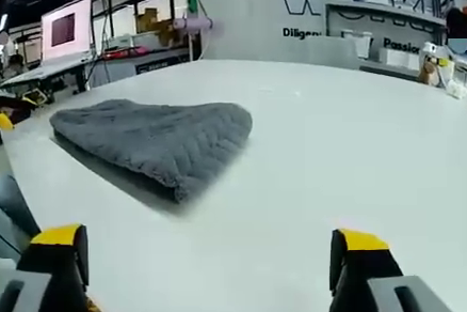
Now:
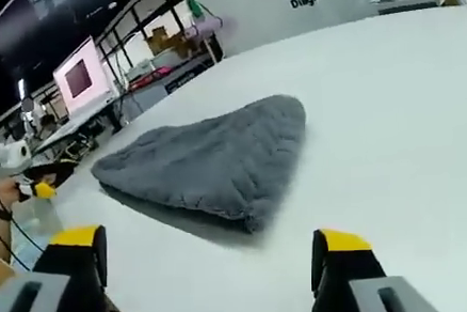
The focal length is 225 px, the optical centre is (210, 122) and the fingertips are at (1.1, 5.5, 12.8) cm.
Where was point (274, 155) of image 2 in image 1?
[213, 148]
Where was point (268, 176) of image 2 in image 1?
[204, 163]
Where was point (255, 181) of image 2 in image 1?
[192, 161]
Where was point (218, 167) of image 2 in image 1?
[165, 144]
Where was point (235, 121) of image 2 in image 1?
[191, 113]
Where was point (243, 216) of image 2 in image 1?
[175, 185]
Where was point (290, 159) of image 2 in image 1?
[227, 156]
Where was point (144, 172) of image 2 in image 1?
[101, 132]
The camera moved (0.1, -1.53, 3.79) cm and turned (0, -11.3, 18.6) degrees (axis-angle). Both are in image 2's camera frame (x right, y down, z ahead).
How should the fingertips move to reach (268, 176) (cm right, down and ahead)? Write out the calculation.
Match in image 1: (204, 163)
Lens distortion: too large to triangulate
Depth: about 19.1 cm
Right of the camera: about 5.1 cm
Down from the camera: about 4.8 cm
Offset = (right, down, depth) - fingertips = (5.1, 4.8, 19.1) - (1.1, 5.5, 12.8) = (4.0, -0.7, 6.3) cm
Is that point where the fingertips would close? no
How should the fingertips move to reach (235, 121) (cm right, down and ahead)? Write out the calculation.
Match in image 1: (191, 113)
Lens distortion: too large to triangulate
Depth: about 29.6 cm
Right of the camera = (x - centre x) * depth / focal length = (235 - 210) * 29.6 / 225 = 3.3 cm
Down from the camera = (y - centre y) * depth / focal length = (121 - 122) * 29.6 / 225 = -0.1 cm
Offset = (right, down, depth) - fingertips = (3.3, -0.1, 29.6) - (1.1, 5.5, 12.8) = (2.2, -5.6, 16.8) cm
Is that point where the fingertips would close? no
